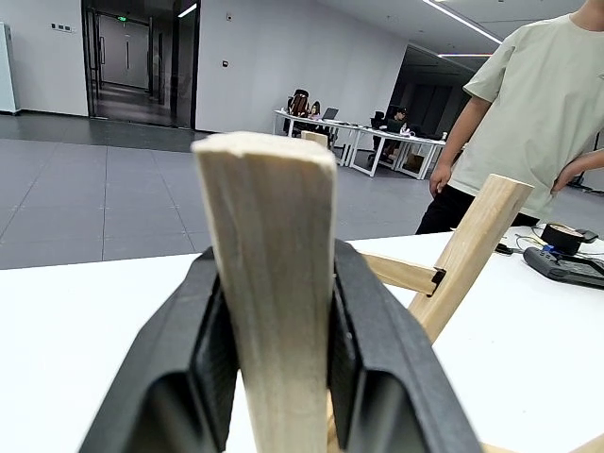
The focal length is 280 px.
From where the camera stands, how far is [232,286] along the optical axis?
0.06 m

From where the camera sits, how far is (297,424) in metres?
0.09

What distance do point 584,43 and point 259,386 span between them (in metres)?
1.42

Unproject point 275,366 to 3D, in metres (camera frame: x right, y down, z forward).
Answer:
(-0.006, 0.033, 0.075)

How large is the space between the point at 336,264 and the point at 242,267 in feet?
0.07

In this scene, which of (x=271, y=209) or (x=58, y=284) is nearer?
(x=271, y=209)

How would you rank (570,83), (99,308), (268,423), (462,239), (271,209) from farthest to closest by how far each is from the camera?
1. (570,83)
2. (99,308)
3. (462,239)
4. (268,423)
5. (271,209)

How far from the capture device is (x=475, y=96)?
44.01 inches

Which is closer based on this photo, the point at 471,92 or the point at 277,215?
the point at 277,215

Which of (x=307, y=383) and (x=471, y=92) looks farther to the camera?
(x=471, y=92)

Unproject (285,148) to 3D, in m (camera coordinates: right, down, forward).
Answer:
(-0.003, -0.018, 0.057)

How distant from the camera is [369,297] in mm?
61

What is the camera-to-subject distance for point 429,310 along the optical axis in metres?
0.18

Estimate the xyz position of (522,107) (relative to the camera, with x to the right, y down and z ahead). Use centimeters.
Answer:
(79.2, -46.8, 101.2)

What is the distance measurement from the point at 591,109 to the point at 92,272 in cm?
146.1

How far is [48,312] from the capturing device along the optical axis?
0.32 m

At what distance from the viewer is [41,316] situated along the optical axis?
1.031ft

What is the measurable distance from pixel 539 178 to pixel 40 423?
1.41 m

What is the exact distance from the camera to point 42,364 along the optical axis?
0.871 ft

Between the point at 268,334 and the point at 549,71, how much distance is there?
4.493ft

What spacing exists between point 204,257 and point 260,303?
21 millimetres

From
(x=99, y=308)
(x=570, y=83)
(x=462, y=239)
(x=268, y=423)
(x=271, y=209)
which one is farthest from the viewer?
(x=570, y=83)

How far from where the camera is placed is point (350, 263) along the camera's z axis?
70 millimetres
